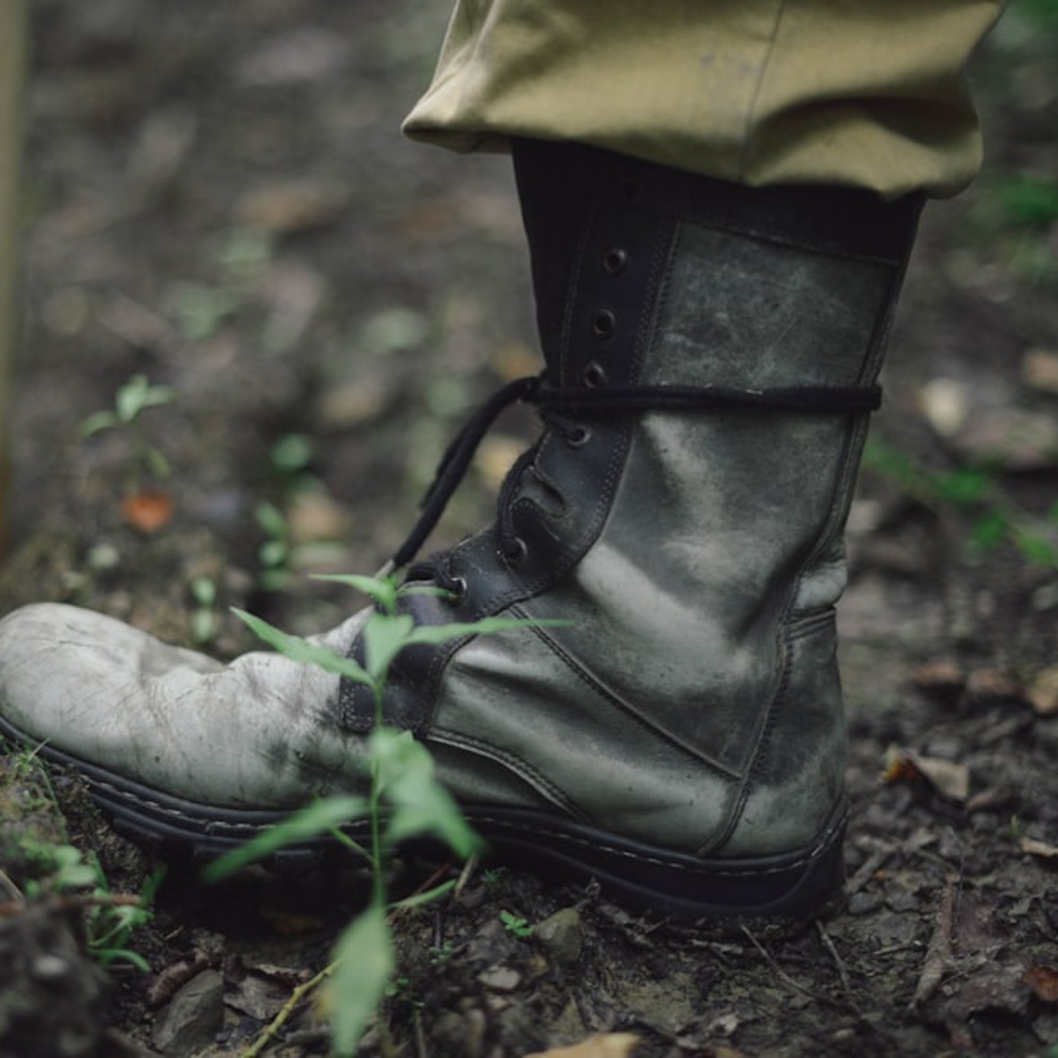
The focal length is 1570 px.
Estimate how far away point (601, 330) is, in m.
0.528
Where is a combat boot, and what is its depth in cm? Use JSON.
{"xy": [589, 553], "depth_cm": 53.4}
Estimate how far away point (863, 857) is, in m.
0.599
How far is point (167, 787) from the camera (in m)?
0.549
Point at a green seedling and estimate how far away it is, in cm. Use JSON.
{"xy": [105, 906], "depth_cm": 51.4}
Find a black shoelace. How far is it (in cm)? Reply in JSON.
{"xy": [605, 404], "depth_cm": 53.0}
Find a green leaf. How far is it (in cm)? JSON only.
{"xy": [290, 832], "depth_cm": 41.1}
